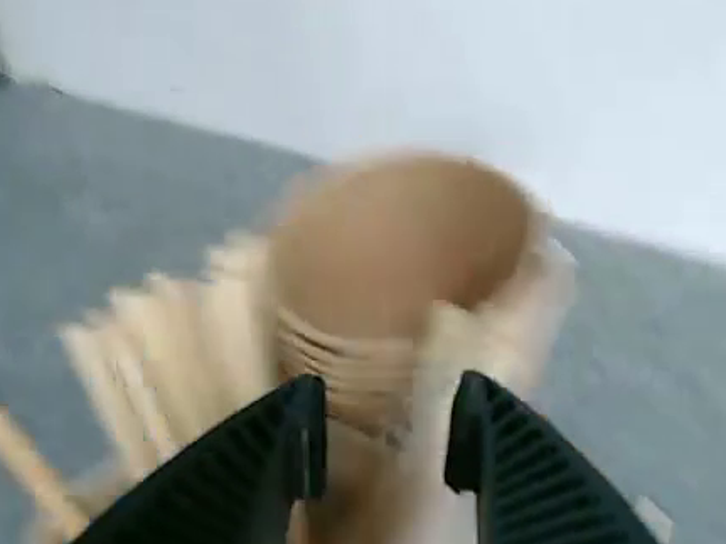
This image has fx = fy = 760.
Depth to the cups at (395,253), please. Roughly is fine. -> The range from the camera to the cups at (395,253) is 234mm.
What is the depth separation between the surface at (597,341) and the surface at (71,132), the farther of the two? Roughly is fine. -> The surface at (71,132) is farther from the camera than the surface at (597,341) by 175mm.
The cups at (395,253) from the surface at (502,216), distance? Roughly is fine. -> The actual distance between the cups at (395,253) and the surface at (502,216) is close to 39mm.
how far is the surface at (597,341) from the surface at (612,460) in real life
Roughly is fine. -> As the crow flies, the surface at (612,460) to the surface at (597,341) is 71mm.
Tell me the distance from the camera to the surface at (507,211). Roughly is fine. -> The surface at (507,211) sits 206mm from the camera.
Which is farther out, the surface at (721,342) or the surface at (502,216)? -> Of the surface at (721,342) and the surface at (502,216), the one with the larger depth is the surface at (721,342).
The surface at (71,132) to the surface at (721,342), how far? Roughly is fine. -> Taking depth into account, the surface at (71,132) and the surface at (721,342) are 460mm apart.
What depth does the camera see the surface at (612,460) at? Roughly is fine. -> The camera is separated from the surface at (612,460) by 341mm.
